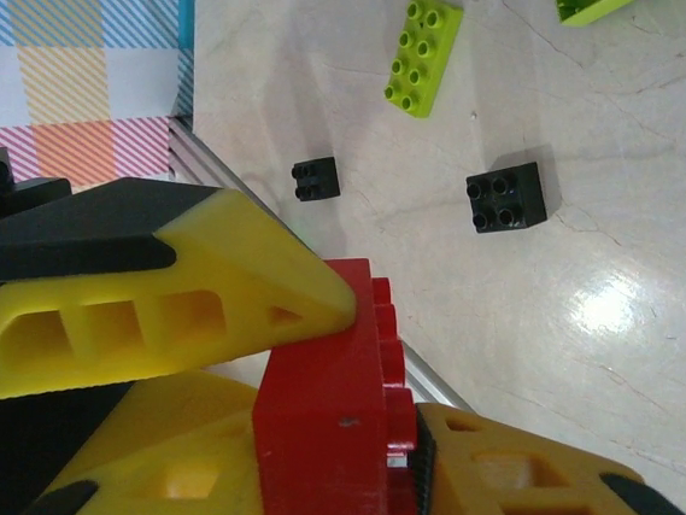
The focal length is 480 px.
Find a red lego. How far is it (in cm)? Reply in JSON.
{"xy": [335, 408], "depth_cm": 6.7}
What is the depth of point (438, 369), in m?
0.339
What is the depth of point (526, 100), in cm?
24.0
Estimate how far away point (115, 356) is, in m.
0.078
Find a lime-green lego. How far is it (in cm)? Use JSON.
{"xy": [426, 40], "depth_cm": 26.5}
